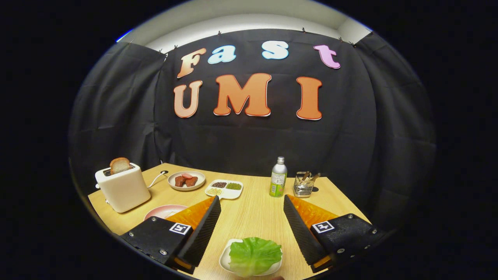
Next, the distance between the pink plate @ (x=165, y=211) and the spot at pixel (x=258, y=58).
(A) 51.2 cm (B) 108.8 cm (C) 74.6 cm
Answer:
B
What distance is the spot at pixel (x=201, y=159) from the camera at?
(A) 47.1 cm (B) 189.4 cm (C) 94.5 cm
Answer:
C
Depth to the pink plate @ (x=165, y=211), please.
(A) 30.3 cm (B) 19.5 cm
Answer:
A
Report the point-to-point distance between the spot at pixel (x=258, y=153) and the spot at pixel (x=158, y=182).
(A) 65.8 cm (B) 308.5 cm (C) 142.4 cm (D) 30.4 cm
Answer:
A
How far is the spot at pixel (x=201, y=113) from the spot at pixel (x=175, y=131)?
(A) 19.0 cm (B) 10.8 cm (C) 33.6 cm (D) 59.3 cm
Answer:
C
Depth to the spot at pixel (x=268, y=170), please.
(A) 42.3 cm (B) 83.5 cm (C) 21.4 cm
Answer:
B
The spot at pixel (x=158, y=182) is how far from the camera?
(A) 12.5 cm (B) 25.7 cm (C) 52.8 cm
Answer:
C
